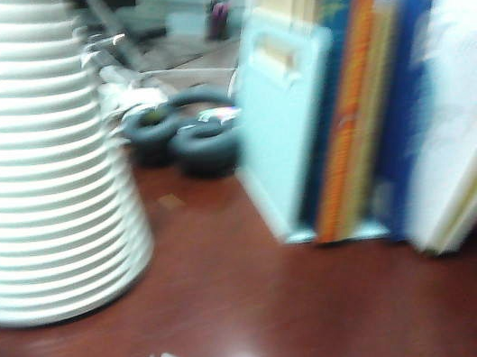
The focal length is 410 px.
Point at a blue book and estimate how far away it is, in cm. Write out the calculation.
Location: (403, 117)
Edges: (385, 115), (422, 120)
Apparent size = sqrt((422 - 385)**2 + (120 - 115)**2) = 37 px
Actual size ~ 2.9 cm
Depth = focal length * actual size / apparent size = 410 * 2.9 / 37 = 32.1 cm
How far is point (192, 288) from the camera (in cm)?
32.4
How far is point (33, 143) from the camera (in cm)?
24.6
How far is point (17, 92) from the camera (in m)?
0.236
